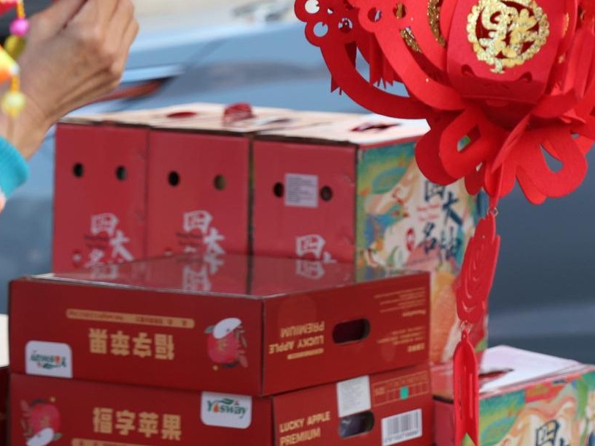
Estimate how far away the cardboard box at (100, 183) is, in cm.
516.1
